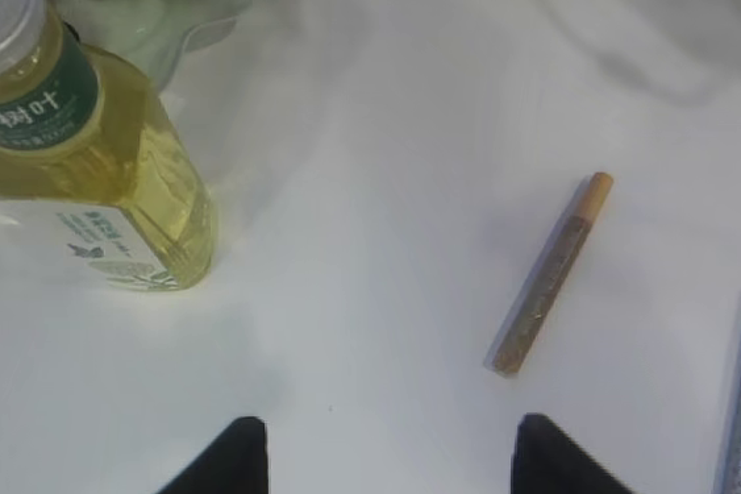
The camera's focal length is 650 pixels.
[request] What lateral and vertical jog brings the TCP onto the line toward the yellow bottle at [90, 173]?
A. left 10.2 centimetres, up 3.0 centimetres
B. left 10.2 centimetres, down 3.0 centimetres
C. right 10.2 centimetres, down 3.0 centimetres
D. right 10.2 centimetres, up 3.0 centimetres
[reply] A
[request] Estimate how much forward motion is left before the fingertips come level with the yellow bottle at [90, 173].
A. 5.5 centimetres
B. 12.0 centimetres
C. 8.1 centimetres
[reply] B
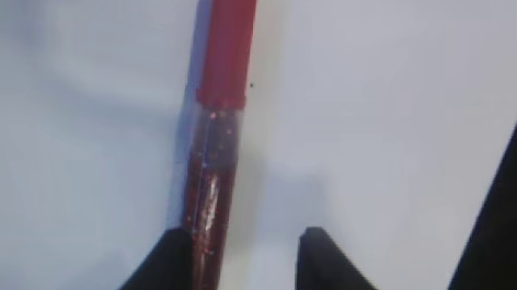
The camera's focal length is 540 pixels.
[request] What lateral and vertical jog brings the TCP onto the line toward the colored glue at [216, 164]? Measure in centimetres.
[reply] Left 0.8 centimetres, up 1.0 centimetres
[request] Estimate how much forward motion is left before the fingertips come level with the colored glue at [216, 164].
A. 1.8 centimetres
B. 3.2 centimetres
[reply] B
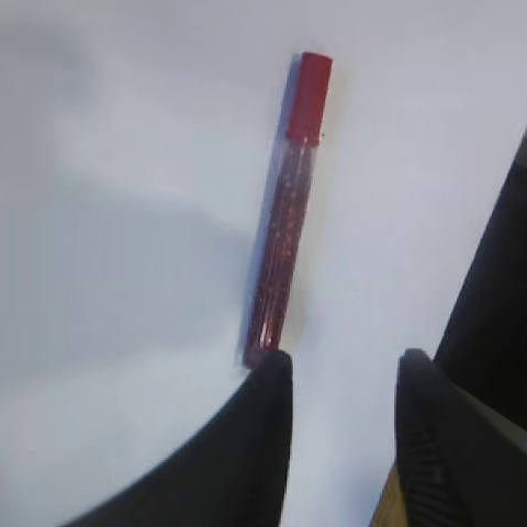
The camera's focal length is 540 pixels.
[request] What lateral and vertical jog brings the TCP onto the line toward the red glitter glue tube at [286, 210]?
A. right 2.2 centimetres, up 1.1 centimetres
B. left 2.2 centimetres, up 1.1 centimetres
[reply] B
[request] Estimate how much forward motion is left before the fingertips come level with the red glitter glue tube at [286, 210].
A. 6.1 centimetres
B. 14.8 centimetres
C. 9.5 centimetres
D. 4.0 centimetres
[reply] C
